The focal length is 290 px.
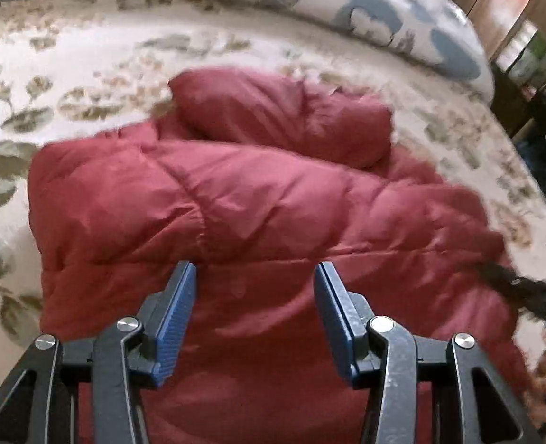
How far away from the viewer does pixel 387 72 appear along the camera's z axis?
0.563 m

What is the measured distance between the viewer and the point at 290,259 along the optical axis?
0.504 feet

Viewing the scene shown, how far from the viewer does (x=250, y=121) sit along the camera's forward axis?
249 mm

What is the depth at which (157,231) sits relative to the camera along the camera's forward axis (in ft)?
0.429

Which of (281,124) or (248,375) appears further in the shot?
(281,124)

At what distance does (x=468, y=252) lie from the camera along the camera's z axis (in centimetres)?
21.6

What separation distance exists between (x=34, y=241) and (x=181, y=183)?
0.505 feet

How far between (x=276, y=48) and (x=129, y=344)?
50.7 cm

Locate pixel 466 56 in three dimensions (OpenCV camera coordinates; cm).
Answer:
(67.5, -53.5, 71.6)

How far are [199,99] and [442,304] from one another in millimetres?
261

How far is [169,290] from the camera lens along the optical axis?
0.095 meters

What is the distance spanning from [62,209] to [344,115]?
10.78 inches

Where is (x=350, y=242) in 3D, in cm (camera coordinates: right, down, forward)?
(4.5, 1.3, 16.7)

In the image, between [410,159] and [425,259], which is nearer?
[425,259]

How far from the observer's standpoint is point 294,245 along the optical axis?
0.154 meters

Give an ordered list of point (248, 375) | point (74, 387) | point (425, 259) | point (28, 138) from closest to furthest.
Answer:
point (74, 387) → point (248, 375) → point (425, 259) → point (28, 138)

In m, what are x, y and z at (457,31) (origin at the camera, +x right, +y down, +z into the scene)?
(0.668, -0.636, 0.710)

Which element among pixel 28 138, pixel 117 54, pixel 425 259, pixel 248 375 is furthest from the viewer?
pixel 117 54

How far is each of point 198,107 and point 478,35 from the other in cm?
228.1

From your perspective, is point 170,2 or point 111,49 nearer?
point 111,49

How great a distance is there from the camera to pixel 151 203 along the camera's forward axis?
5.21 inches

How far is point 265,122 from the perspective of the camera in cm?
25.6

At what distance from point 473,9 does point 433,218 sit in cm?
234.6
